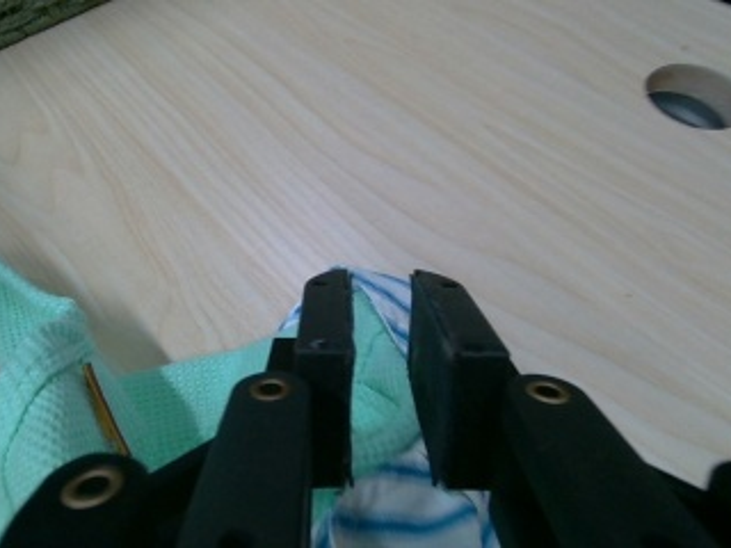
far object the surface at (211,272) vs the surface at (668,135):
the surface at (668,135)
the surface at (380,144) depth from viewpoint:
24.4 cm
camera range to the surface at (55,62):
27.4 cm
